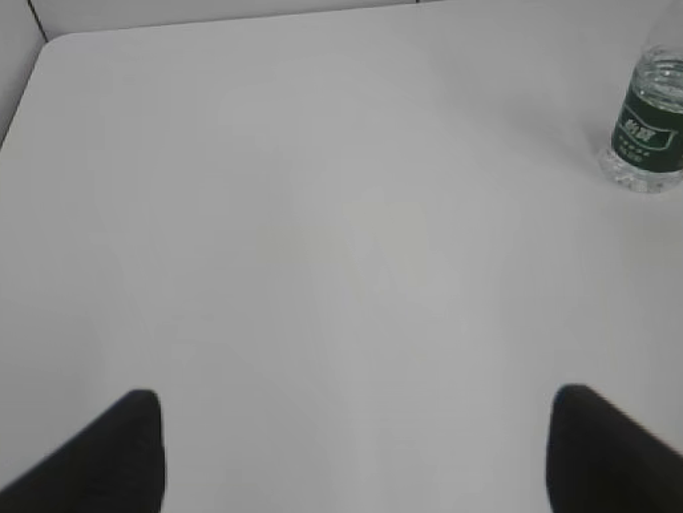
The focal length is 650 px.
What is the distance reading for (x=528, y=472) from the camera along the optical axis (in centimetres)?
36.5

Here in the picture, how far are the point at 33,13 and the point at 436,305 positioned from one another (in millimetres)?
545

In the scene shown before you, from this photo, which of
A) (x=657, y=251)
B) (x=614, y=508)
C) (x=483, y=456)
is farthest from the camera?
(x=657, y=251)

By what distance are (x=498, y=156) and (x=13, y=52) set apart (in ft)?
1.569

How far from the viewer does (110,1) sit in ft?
2.244

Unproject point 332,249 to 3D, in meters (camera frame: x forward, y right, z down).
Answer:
(0.482, -0.006, -0.005)

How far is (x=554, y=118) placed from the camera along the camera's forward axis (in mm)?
568

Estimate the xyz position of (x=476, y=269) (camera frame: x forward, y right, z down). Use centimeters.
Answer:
(46.2, 9.5, 0.9)

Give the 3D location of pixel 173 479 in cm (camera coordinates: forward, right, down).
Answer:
(37.3, -9.5, 12.5)

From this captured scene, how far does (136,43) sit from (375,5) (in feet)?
0.847

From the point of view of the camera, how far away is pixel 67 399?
41.1cm

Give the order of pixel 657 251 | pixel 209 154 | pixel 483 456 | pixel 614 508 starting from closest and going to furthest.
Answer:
1. pixel 614 508
2. pixel 483 456
3. pixel 657 251
4. pixel 209 154

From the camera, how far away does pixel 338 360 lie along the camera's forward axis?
41.9 cm

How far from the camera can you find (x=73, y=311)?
456 mm

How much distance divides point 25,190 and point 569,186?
0.439 metres

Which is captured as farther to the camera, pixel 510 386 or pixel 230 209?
pixel 230 209

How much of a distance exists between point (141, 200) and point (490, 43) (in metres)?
0.374

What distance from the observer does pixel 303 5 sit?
27.69 inches

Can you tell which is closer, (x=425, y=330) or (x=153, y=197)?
(x=425, y=330)

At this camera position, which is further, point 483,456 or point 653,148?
point 653,148

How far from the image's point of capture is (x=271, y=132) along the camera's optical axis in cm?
57.7

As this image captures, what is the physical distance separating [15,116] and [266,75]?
9.29 inches

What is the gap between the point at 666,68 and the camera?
434mm
